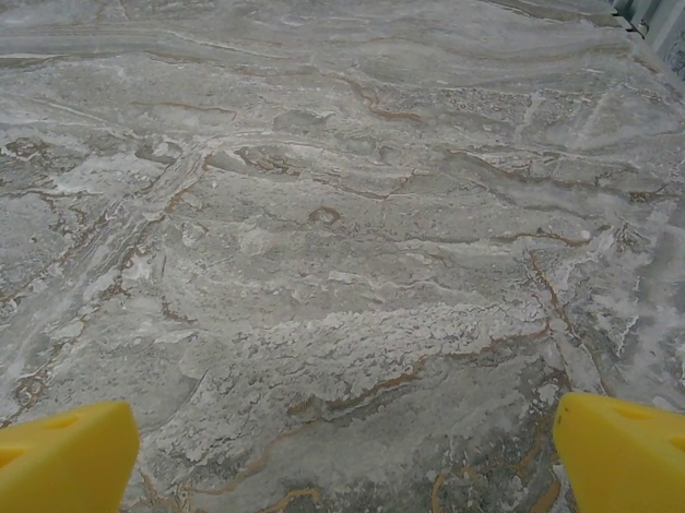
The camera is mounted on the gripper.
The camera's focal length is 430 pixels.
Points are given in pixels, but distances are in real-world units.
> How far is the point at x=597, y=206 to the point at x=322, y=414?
That's roughly 16.9 centimeters.
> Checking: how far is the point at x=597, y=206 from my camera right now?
Its depth is about 21.3 centimeters.
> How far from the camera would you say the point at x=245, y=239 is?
19.8 centimeters from the camera.
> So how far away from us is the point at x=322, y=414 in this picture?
I'd say 15.0 centimeters.
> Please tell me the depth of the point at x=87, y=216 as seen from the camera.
The point at x=87, y=216 sits about 20.6 centimeters away.
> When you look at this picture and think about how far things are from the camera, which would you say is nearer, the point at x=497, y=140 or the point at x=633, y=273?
The point at x=633, y=273 is nearer.
